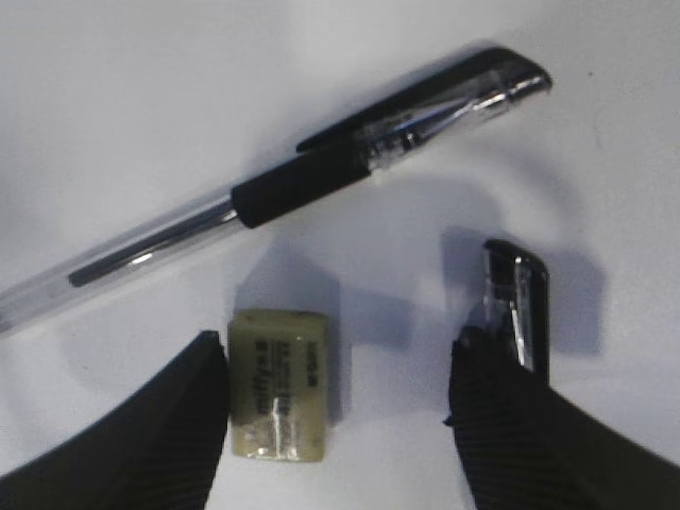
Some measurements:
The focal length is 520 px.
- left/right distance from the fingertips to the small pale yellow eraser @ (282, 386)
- left by 12 mm
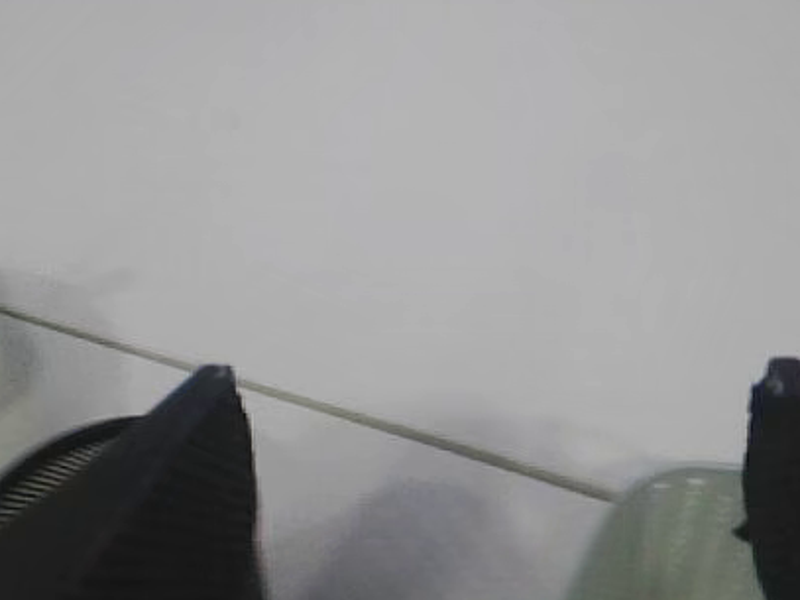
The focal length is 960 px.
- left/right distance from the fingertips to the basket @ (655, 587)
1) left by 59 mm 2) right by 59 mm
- 2)
